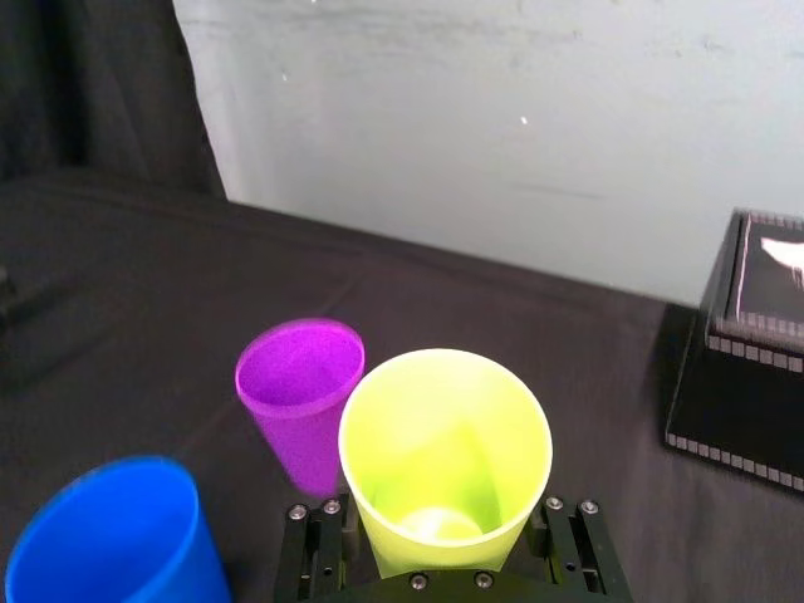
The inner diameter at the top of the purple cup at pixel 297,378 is 5.9 cm.
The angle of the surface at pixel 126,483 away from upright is 6 deg.
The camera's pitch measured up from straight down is 53 deg.
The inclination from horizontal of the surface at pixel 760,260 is 2 deg.
